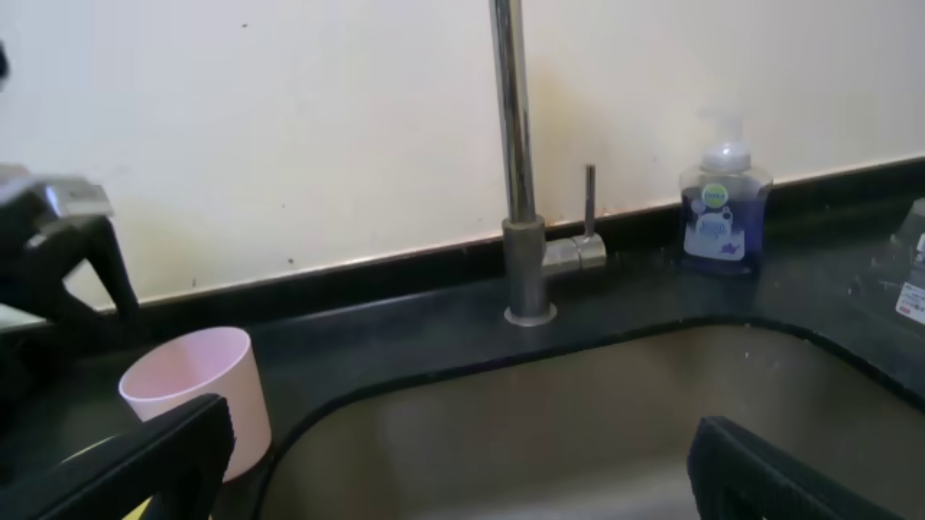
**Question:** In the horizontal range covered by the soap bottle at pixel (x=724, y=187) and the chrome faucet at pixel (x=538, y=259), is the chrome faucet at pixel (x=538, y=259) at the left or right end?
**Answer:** Left.

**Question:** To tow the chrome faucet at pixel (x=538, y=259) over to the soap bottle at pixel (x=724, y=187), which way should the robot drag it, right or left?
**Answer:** Right.

